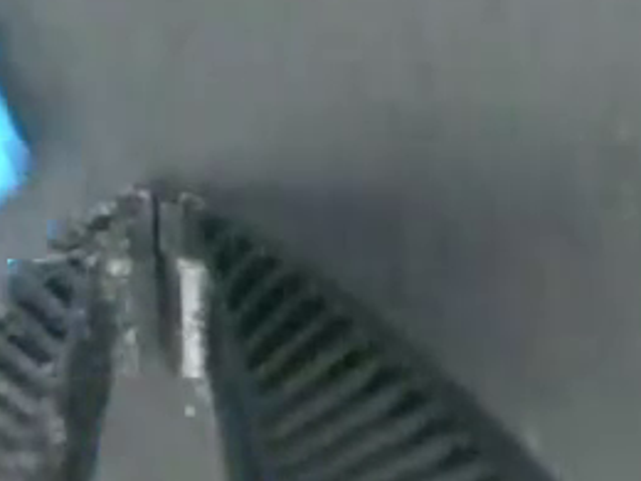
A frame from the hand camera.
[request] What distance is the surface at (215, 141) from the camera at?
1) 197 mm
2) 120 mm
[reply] 2)
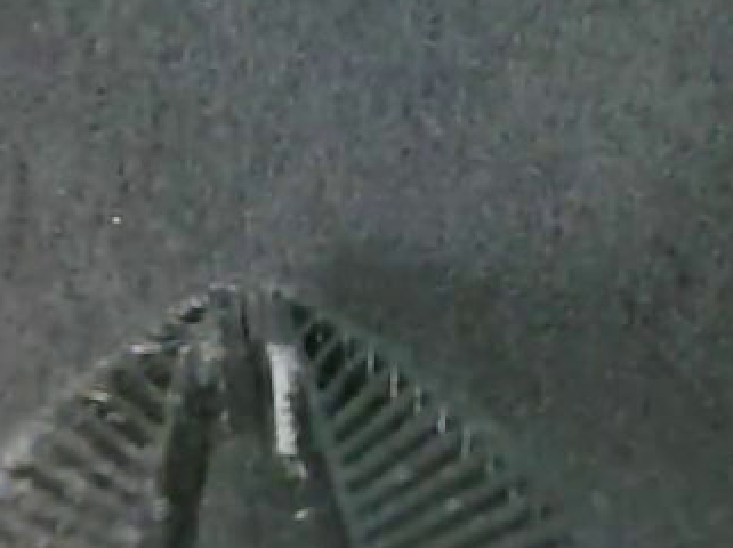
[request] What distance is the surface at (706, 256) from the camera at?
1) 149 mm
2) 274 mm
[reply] 1)
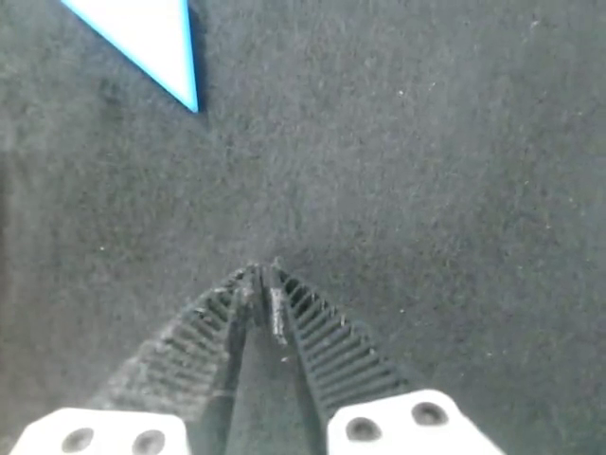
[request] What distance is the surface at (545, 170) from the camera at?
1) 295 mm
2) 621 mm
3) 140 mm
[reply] 3)
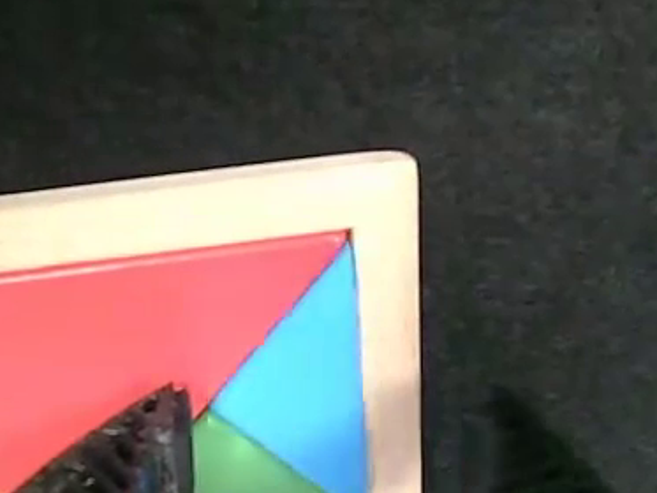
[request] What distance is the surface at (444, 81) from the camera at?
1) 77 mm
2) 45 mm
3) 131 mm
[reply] 3)
